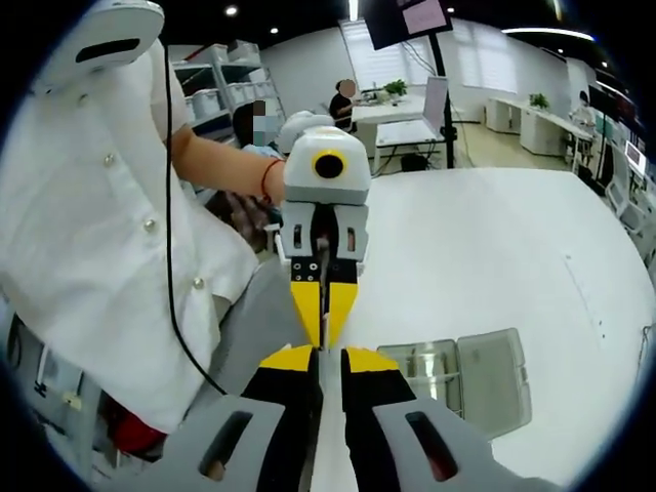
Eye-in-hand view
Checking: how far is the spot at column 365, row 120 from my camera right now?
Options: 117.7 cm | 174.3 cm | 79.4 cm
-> 174.3 cm
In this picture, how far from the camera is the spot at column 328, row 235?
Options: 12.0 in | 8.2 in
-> 8.2 in
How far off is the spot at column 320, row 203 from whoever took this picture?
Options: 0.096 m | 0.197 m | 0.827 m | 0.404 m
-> 0.197 m
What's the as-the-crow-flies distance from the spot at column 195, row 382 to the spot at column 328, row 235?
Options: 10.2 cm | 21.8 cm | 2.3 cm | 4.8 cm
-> 21.8 cm
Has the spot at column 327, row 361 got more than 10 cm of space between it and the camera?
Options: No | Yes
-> Yes
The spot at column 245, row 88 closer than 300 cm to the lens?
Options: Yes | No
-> Yes
